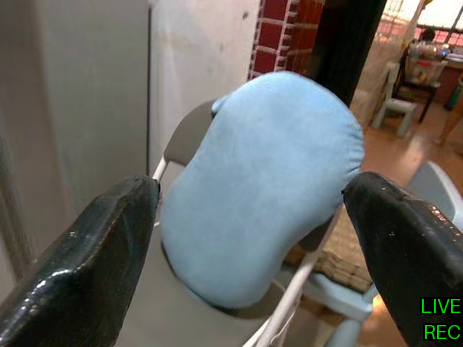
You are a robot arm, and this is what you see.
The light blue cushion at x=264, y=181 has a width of 28.7 cm.
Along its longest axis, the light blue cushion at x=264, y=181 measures 43.7 cm.
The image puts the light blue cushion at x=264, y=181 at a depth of 49.2 cm.
